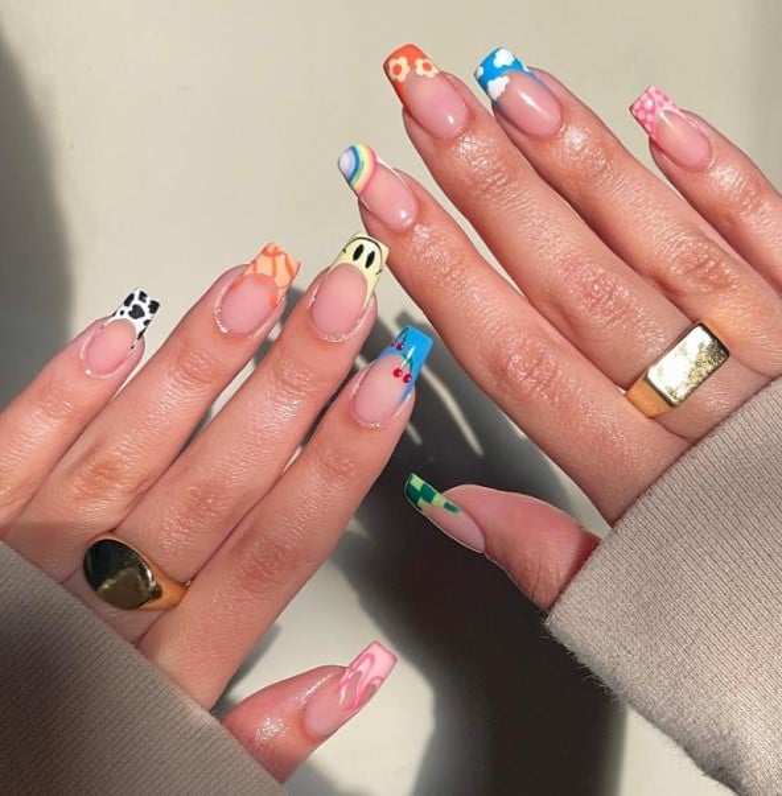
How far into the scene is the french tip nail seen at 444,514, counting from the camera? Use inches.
Somewhere near 11.5 in.
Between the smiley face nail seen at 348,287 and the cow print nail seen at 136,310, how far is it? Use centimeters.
It's about 4.3 cm.
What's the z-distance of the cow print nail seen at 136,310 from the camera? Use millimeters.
The camera is 277 mm from the cow print nail seen at 136,310.
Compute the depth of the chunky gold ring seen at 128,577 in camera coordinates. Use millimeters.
It's 273 mm away.
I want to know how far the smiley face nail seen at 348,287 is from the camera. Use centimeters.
Looks like 26.8 cm.
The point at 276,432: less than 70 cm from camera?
yes
